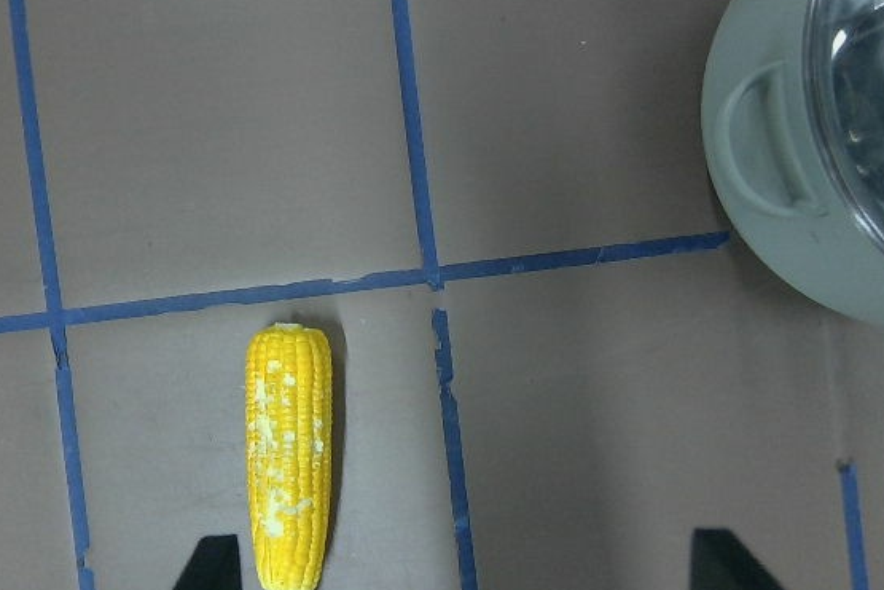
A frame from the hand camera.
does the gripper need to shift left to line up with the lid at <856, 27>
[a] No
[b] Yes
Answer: [a] No
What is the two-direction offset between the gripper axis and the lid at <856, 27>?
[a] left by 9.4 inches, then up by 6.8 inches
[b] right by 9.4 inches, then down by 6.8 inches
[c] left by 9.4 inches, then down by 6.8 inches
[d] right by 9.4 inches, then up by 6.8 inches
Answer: [d] right by 9.4 inches, then up by 6.8 inches
